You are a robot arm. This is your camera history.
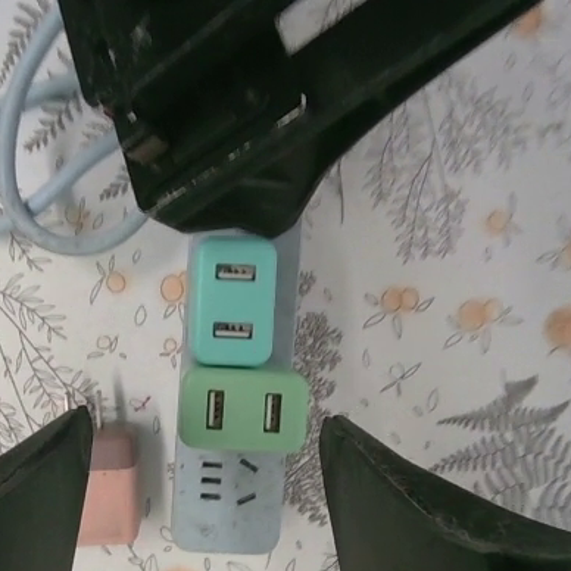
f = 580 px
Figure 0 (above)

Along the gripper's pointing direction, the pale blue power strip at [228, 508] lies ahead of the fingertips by 1.8 centimeters.
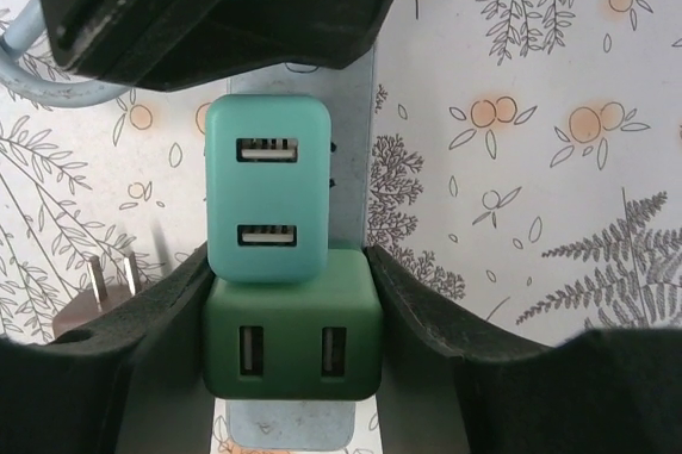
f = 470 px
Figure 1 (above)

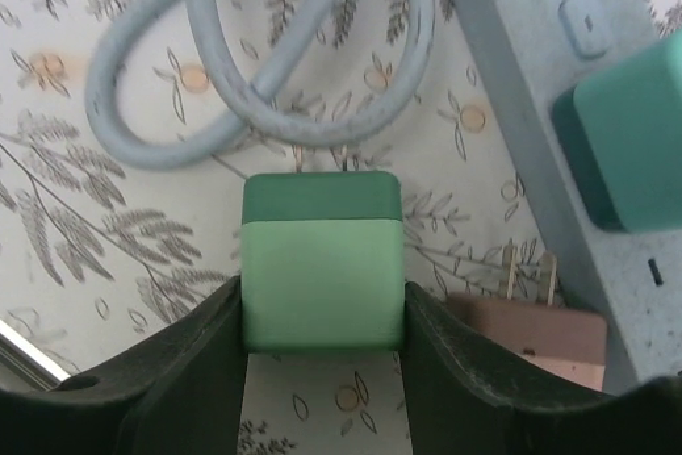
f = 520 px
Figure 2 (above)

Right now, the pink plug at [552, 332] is 6.3 centimeters from the gripper tips.
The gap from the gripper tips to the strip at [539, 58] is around 8.9 centimeters.
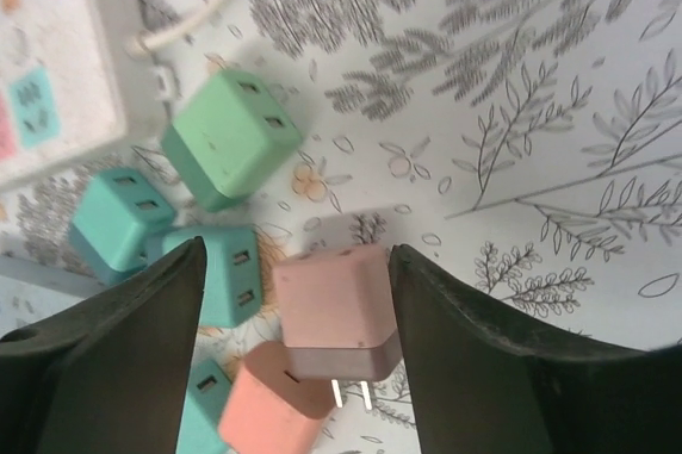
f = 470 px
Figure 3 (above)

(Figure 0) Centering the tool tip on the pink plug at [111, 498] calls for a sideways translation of 3.8 centimeters left.
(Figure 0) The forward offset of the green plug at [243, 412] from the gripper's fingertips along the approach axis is 2.1 centimeters.
